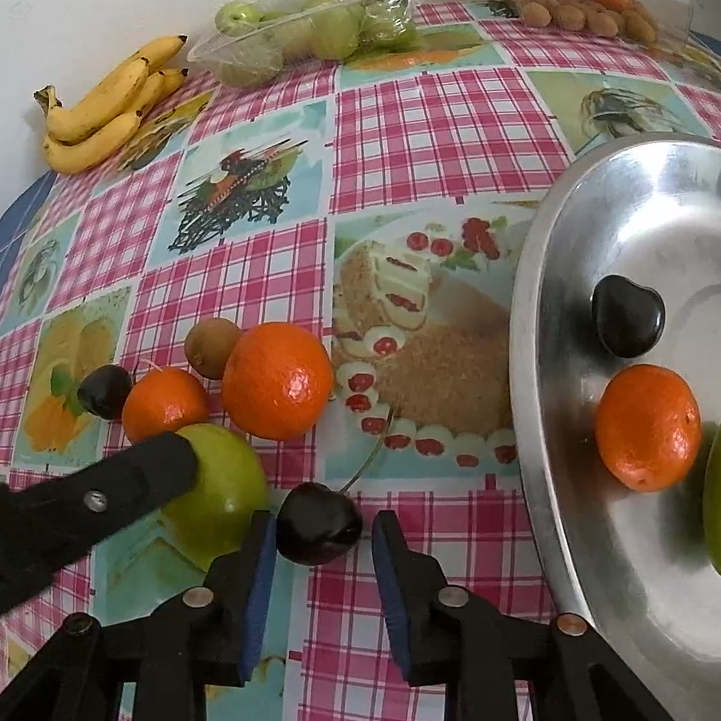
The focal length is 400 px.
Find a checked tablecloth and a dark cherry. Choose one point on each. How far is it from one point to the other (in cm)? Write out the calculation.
Checked tablecloth: pixel (388, 135), depth ≈ 17.5 cm
Dark cherry: pixel (320, 523), depth ≈ 11.9 cm
Offset across the image ≈ 18.9 cm
Depth offset = 17.5 - 11.9 = 5.6 cm
Straight-line distance = sqrt(offset across the image^2 + depth offset^2) = sqrt(18.9^2 + 5.6^2) = 19.7 cm
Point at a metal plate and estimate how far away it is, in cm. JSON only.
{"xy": [551, 337], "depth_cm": 10.1}
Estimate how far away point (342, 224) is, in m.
0.168
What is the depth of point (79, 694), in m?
0.045
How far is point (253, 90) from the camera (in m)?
0.245
